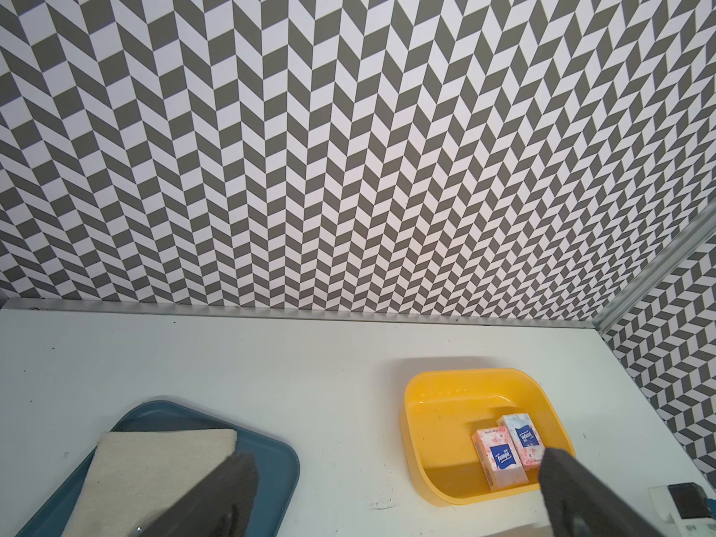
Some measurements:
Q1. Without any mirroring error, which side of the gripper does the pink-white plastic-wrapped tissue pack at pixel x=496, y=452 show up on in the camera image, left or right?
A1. Right

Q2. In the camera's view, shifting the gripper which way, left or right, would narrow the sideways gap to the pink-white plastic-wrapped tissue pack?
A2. Right

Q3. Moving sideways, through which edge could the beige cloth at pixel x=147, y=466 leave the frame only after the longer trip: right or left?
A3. Right

